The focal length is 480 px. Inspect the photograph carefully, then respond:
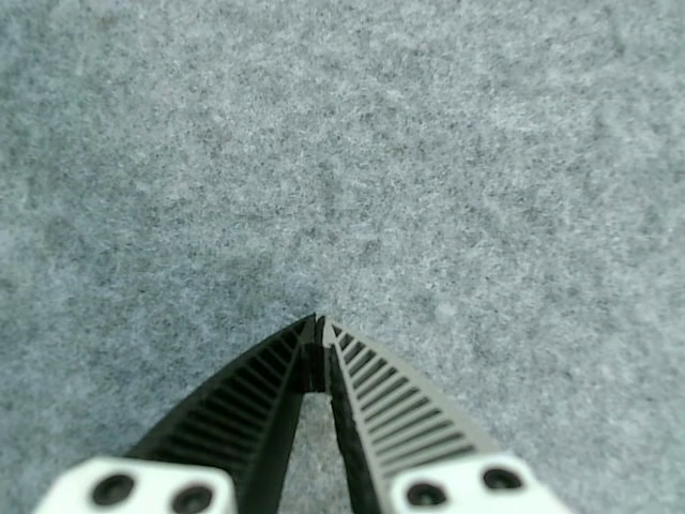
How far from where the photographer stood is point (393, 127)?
0.137m

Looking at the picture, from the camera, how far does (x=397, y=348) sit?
0.132 m

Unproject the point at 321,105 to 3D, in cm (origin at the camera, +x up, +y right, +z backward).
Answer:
(4.3, -0.6, -13.7)

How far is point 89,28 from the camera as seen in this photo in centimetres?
13.8

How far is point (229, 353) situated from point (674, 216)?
5.04 inches

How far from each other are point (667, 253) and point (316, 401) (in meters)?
0.104

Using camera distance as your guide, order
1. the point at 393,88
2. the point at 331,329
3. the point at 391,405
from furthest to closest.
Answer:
the point at 393,88 → the point at 331,329 → the point at 391,405

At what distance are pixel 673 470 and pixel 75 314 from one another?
168mm

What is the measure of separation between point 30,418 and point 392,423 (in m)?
0.105

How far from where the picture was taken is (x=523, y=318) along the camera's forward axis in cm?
13.2

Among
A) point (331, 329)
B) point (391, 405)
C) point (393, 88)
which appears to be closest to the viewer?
point (391, 405)

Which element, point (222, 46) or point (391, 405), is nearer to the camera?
point (391, 405)

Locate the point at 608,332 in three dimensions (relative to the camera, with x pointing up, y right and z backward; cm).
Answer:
(-2.0, 7.2, -13.2)

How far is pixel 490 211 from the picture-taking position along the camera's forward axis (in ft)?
0.442

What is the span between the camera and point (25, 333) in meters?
0.134

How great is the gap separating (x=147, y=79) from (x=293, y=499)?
12.3 centimetres

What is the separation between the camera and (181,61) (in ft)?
0.451

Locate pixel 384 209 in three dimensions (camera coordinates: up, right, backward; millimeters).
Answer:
(14, 12, -135)

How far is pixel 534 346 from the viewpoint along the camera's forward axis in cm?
13.2

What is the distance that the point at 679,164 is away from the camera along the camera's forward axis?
0.441 feet

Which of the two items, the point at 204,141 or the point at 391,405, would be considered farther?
the point at 204,141

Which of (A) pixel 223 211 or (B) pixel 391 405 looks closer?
(B) pixel 391 405

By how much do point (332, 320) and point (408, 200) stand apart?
0.132 feet
